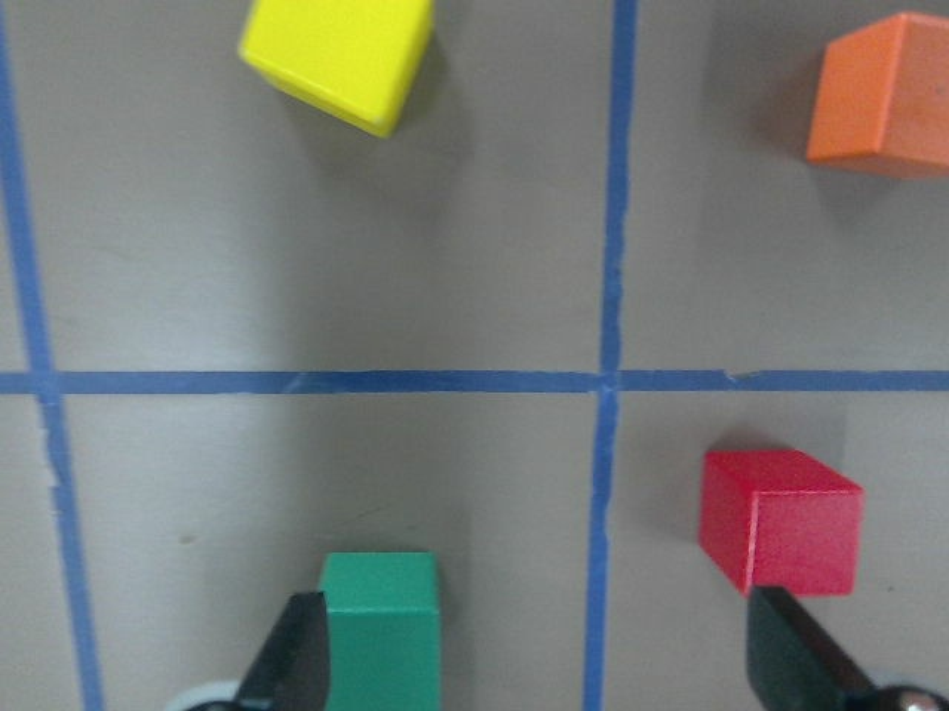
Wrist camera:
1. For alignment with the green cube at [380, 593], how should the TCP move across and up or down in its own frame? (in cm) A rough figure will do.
To center the green cube at [380, 593] on the tool axis, the gripper moves 5 cm to the left and 5 cm down.
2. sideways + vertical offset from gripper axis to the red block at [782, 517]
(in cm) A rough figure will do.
The sideways and vertical offset from the gripper's axis to the red block at [782, 517] is 11 cm to the right and 2 cm down.
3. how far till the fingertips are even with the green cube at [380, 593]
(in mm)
Ignoring sideways offset, the green cube at [380, 593] is ahead of the fingertips along the gripper's axis by 116 mm.
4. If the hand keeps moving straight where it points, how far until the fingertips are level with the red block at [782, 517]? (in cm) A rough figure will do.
The approach depth from the fingertips to the red block at [782, 517] is about 12 cm.
